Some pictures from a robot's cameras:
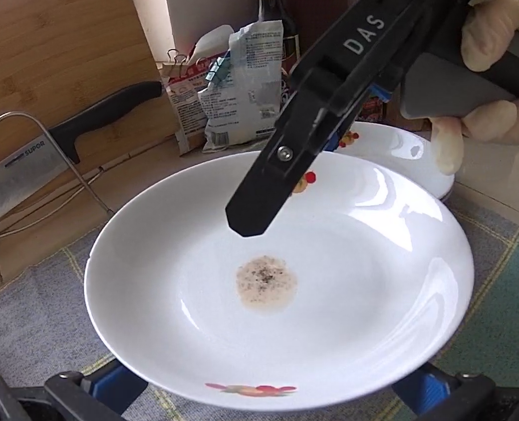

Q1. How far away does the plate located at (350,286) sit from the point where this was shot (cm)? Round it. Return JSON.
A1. {"value_cm": 16}

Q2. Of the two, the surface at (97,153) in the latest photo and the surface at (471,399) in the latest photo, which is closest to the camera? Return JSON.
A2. {"value": "surface at (471,399) in the latest photo"}

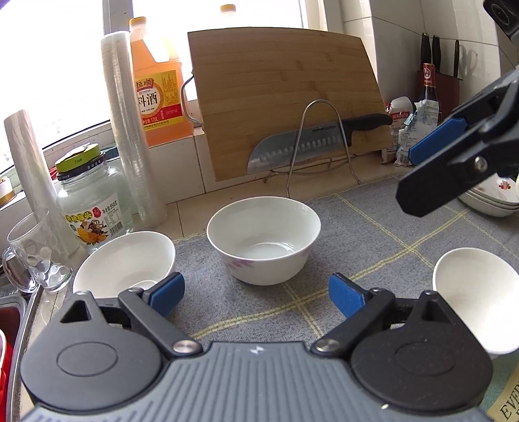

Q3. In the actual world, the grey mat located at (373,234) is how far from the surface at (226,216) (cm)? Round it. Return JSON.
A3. {"value_cm": 18}

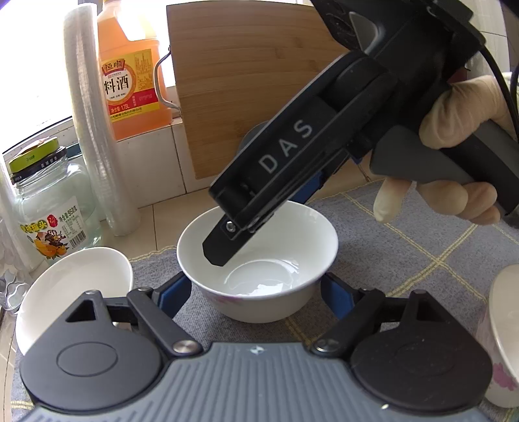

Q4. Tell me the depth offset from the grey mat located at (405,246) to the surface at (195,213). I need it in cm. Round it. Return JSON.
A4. {"value_cm": 10}

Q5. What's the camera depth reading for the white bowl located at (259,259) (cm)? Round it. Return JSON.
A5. {"value_cm": 21}

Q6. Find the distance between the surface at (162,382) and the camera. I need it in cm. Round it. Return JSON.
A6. {"value_cm": 4}

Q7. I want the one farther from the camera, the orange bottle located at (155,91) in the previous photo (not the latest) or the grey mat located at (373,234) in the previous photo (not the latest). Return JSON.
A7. {"value": "orange bottle"}

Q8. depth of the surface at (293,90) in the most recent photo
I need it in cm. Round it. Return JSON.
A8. {"value_cm": 28}

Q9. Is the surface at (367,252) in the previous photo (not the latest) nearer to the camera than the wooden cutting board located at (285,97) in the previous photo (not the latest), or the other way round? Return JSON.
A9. {"value": "surface at (367,252) in the previous photo (not the latest)"}

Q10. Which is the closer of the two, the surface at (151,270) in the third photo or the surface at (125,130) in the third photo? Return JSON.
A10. {"value": "surface at (151,270) in the third photo"}

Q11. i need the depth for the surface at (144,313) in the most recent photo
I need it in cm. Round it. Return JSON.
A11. {"value_cm": 8}

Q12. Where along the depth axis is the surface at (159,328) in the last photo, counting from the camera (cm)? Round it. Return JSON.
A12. {"value_cm": 7}

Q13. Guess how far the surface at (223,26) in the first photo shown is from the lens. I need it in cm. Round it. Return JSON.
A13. {"value_cm": 47}

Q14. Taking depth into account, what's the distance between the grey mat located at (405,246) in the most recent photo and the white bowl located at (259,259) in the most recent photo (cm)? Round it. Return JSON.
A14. {"value_cm": 15}

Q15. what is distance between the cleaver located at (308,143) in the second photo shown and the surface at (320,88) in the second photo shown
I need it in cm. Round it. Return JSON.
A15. {"value_cm": 11}

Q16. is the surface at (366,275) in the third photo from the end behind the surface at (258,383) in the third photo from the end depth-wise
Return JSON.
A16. {"value": true}

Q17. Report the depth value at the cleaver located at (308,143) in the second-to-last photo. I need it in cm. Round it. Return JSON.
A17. {"value_cm": 35}

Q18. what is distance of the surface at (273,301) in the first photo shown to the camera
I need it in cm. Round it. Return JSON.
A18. {"value_cm": 16}

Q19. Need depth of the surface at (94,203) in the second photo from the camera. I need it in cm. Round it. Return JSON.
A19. {"value_cm": 26}

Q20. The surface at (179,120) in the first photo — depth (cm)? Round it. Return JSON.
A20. {"value_cm": 46}

